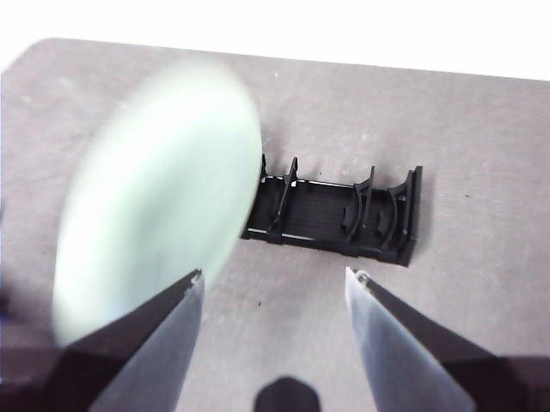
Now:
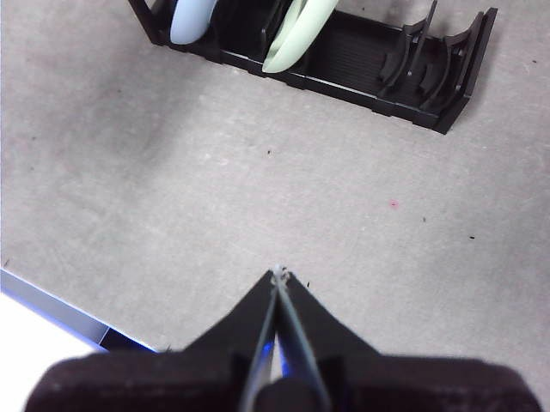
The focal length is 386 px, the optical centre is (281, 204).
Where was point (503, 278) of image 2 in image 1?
hidden
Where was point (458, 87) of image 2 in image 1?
[405, 231]
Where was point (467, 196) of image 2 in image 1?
[439, 320]
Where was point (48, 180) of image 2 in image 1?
hidden
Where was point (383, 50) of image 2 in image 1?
[342, 204]
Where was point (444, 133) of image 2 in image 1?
[407, 266]
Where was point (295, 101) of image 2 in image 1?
[276, 255]
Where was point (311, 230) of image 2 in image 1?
[307, 374]
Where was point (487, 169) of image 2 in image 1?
[451, 293]
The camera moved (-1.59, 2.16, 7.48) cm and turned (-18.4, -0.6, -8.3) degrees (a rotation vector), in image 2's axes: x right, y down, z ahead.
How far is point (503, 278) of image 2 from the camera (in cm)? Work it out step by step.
Match in image 1: hidden, so can't triangulate
Estimated depth: about 41.1 cm
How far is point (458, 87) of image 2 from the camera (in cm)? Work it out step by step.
Match in image 1: (405, 231)
Lens distortion: small
Without the rotation = (405, 231) rotated by (18.4, 0.6, 8.3) degrees = (416, 124)
Disparity in x = 416 - 458 = -42 px
Pixels from centre = 416 - 281 = 135 px
Depth = (focal length * move right - pixels from centre * move ahead) / disparity = (386 * (-1.59) - 135 * 7.48) / (-42) = (-613.74 - 1009.8) / (-42) = -1623.54 / (-42) = 38.7 cm
